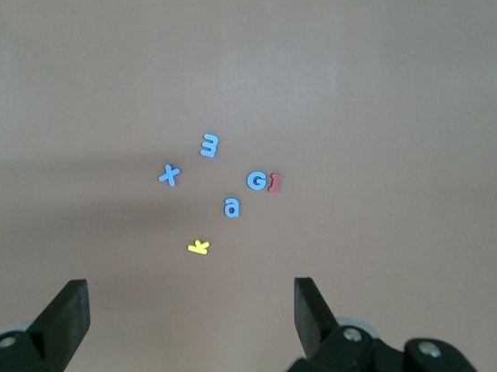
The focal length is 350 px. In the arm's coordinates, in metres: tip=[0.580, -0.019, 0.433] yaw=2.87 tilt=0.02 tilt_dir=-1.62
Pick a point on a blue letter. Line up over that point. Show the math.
Blue letter: at (256, 180)
Spot straight below the gripper: (207, 166)
Gap right in the picture ≈ 0.083 m
Gap up in the picture ≈ -0.026 m
Picture right, in the arm's axes = (cos(yaw), sin(yaw)) = (cos(2.87), sin(2.87)) = (-0.963, 0.268)
Picture up, in the arm's axes = (-sin(yaw), cos(yaw)) = (-0.268, -0.963)
Move = gap right * picture right + gap up * picture up = 0.083 * (-0.963, 0.268) + (-0.026) * (-0.268, -0.963) = (-0.073, 0.047) m
New position = tip + move = (0.580, -0.019) + (-0.073, 0.047) = (0.507, 0.028) m
Distance to move = sqrt((-0.073)^2 + 0.047^2) = 0.087 m
Lined up to begin with (within 0.02 m)? 0.087 >= 0.02, so no
